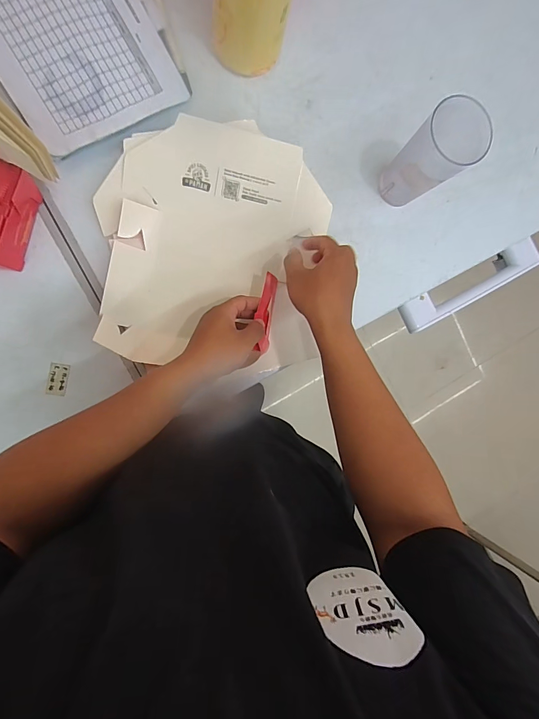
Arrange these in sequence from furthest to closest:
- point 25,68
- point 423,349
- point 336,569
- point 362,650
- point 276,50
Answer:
point 423,349
point 276,50
point 25,68
point 336,569
point 362,650

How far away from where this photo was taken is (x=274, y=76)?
52.6cm

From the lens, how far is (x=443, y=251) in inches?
23.20

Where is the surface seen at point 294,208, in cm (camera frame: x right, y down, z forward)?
(3.6, -21.6, 51.2)

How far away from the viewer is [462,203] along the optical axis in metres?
0.586

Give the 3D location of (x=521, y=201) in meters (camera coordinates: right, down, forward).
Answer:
(0.429, -0.269, 0.608)

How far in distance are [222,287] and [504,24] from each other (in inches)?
26.70

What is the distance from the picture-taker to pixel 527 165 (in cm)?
60.7

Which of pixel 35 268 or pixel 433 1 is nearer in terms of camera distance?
pixel 35 268

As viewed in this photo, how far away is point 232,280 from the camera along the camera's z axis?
524 millimetres

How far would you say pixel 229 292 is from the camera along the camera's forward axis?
0.526 m

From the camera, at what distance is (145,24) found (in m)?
0.475

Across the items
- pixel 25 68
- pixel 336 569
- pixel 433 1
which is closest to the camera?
pixel 336 569

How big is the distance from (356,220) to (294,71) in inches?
9.20

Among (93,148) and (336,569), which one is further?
(93,148)

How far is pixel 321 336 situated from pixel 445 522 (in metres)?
0.220

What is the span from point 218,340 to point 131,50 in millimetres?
407

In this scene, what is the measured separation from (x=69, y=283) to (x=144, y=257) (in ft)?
0.353

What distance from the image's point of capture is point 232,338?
43.2 centimetres

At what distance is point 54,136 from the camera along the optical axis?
0.457 meters

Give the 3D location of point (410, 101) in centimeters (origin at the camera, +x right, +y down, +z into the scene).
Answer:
(21.9, -39.9, 55.3)

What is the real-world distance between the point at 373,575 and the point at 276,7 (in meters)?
0.617
